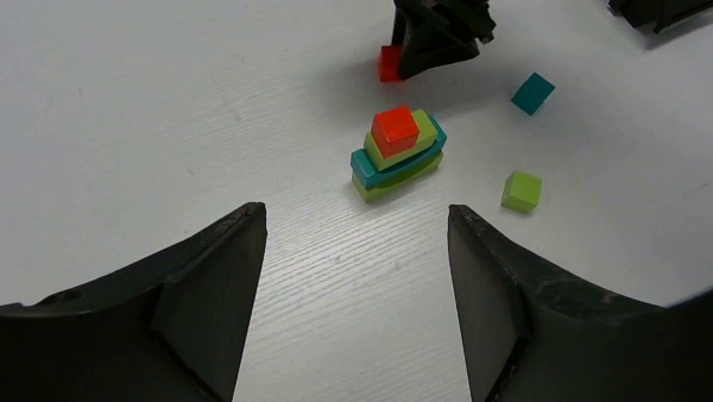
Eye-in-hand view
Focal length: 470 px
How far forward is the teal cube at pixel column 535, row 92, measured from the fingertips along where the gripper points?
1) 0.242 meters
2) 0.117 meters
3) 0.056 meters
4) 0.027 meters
1
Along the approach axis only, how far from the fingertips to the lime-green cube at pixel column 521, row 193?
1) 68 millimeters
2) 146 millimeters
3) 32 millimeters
2
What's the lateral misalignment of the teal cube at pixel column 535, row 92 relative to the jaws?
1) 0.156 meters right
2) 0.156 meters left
1
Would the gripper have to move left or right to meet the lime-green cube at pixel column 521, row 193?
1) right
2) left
1
